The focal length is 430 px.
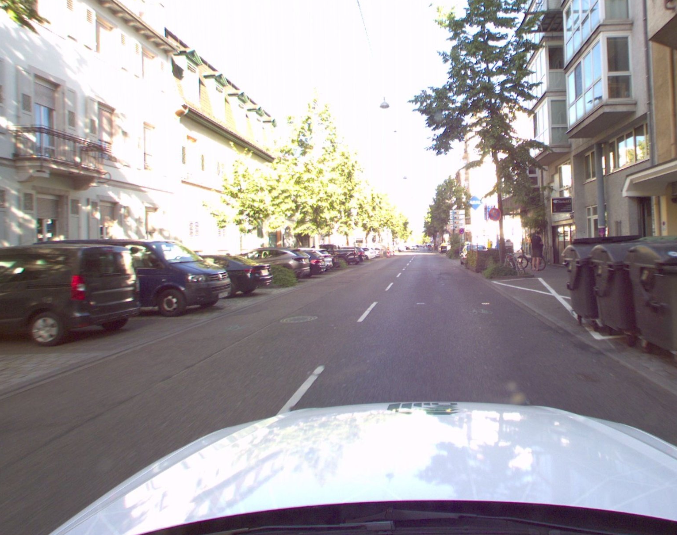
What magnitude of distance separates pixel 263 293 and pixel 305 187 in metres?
15.0

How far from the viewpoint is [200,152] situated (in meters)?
25.5

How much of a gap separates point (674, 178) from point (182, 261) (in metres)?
13.4

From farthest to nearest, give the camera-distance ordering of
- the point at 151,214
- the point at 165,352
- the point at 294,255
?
the point at 151,214, the point at 294,255, the point at 165,352

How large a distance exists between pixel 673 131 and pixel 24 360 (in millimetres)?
15285

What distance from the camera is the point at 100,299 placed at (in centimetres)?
898

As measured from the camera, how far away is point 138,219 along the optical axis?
20391 mm

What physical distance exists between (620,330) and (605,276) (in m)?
0.82

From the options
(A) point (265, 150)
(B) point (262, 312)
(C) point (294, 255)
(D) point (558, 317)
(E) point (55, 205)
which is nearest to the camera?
(D) point (558, 317)

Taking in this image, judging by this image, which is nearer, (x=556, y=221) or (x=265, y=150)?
(x=556, y=221)

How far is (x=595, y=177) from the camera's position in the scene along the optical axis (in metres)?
17.6

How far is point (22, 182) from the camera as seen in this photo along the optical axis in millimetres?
15169

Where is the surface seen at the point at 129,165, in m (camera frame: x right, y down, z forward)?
(-8.54, -4.33, 19.89)

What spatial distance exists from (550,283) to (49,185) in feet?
55.8

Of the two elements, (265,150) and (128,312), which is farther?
(265,150)

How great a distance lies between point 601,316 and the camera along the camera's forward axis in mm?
6133

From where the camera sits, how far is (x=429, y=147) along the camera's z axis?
17.5 m

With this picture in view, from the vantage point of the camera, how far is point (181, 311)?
11417mm

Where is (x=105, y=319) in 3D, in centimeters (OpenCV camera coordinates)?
(-423, 92, 910)

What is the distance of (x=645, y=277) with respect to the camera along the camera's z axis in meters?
4.56

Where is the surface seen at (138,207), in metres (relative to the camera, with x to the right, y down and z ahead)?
(-8.38, -2.65, 20.46)

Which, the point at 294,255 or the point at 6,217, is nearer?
the point at 6,217

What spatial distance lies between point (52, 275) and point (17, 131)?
348 inches
